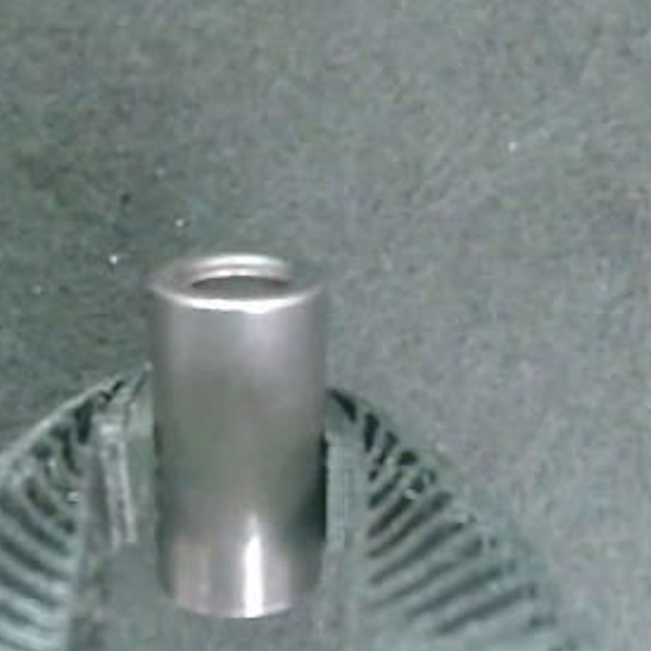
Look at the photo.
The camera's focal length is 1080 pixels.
Compute the real length of the dark sleeve.

It's 38 mm long.

Teleop here, how wide is the dark sleeve so I can set the jaws?

About 17 mm.

From the camera, how far is the dark sleeve?

Depth: 107 mm.

